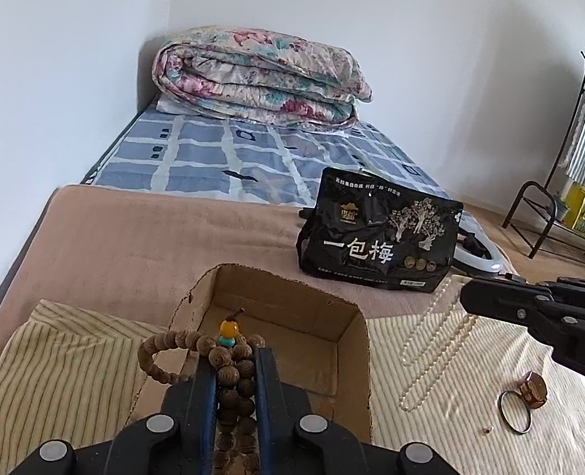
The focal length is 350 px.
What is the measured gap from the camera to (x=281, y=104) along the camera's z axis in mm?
1120

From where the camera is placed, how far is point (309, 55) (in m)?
1.026

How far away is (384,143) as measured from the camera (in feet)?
4.579

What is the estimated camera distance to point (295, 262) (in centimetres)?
50.3

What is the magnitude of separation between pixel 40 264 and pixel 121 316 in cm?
14.2

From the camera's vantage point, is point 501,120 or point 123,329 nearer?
point 123,329

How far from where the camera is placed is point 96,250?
403 millimetres

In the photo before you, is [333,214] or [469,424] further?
[333,214]

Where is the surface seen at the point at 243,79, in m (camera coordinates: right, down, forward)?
(-0.144, -0.521, 1.049)

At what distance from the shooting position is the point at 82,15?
0.421 m

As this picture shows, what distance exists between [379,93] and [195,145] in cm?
116.4

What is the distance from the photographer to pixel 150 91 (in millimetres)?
1125

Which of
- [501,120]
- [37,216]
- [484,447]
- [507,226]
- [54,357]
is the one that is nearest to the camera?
[54,357]

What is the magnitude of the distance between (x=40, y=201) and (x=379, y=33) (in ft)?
5.300

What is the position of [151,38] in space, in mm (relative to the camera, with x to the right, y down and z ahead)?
(-460, -721, 1008)

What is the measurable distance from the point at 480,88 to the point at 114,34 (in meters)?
1.880

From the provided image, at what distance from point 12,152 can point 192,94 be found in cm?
78.0

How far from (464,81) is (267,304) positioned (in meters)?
1.888

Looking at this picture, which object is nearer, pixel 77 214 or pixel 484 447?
pixel 484 447

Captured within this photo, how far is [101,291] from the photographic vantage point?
0.350 metres

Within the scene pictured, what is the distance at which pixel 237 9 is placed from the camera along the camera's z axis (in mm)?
1282

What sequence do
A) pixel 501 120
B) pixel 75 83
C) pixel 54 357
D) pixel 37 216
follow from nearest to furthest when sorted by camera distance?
pixel 54 357
pixel 37 216
pixel 75 83
pixel 501 120

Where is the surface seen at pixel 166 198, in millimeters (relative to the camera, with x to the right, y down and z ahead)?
(-209, -68, 550)
